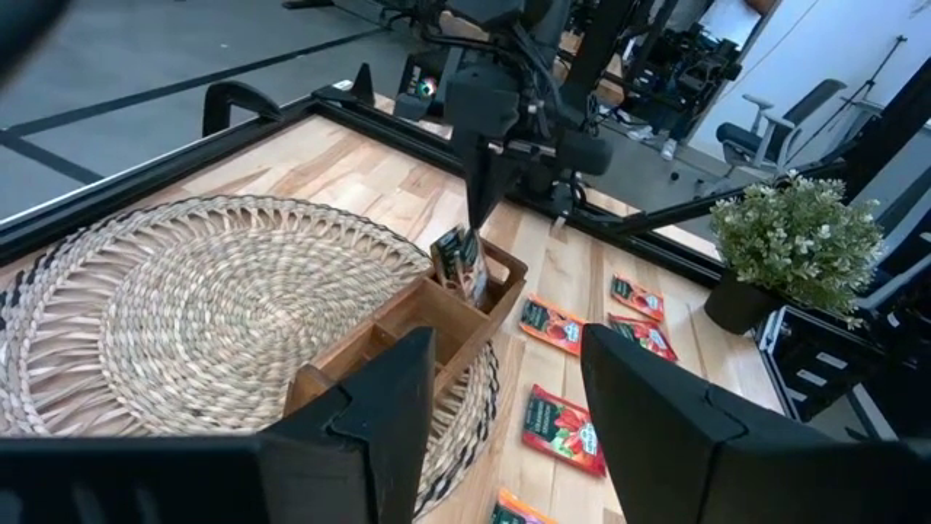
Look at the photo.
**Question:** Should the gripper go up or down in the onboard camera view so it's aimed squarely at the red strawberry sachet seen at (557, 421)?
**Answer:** down

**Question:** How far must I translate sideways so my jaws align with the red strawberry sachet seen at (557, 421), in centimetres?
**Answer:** right by 6.8 cm

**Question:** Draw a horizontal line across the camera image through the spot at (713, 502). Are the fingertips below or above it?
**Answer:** above

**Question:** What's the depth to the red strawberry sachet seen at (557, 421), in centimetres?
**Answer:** 41.4 cm

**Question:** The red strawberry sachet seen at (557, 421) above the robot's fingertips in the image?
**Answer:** no

